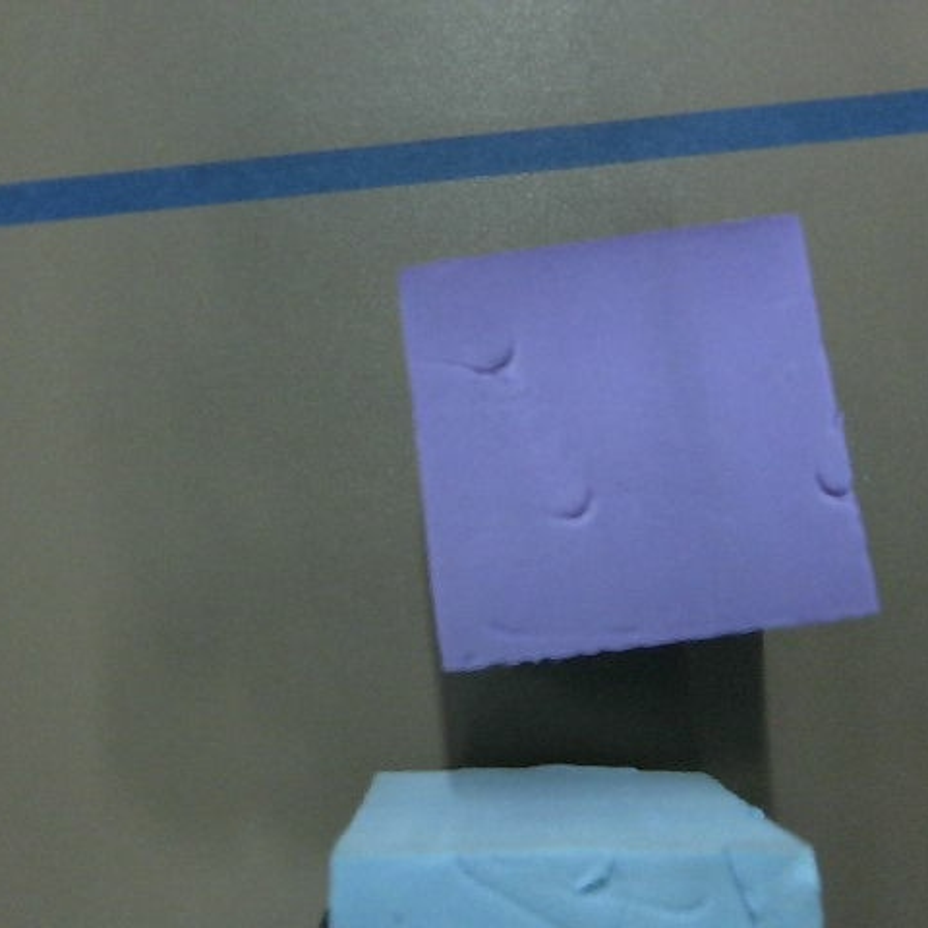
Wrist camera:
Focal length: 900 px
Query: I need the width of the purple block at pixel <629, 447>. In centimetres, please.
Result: 6.0 cm
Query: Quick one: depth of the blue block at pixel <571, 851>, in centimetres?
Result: 11.9 cm
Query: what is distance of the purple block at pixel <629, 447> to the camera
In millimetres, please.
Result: 127 mm
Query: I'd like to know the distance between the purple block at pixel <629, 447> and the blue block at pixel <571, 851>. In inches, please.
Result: 2.2 in
